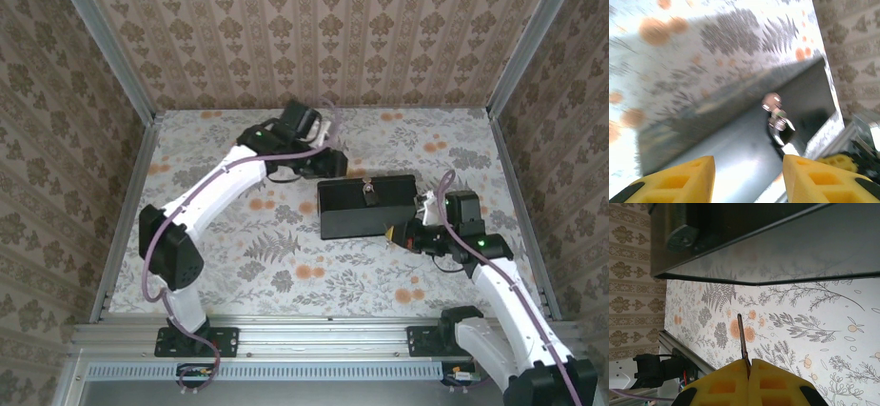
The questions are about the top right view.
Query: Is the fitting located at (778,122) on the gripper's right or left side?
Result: Relative to my fingers, the fitting located at (778,122) is on my right.
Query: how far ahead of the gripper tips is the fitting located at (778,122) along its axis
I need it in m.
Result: Looking down the gripper's axis, the fingertips are behind the fitting located at (778,122) by 0.070 m.
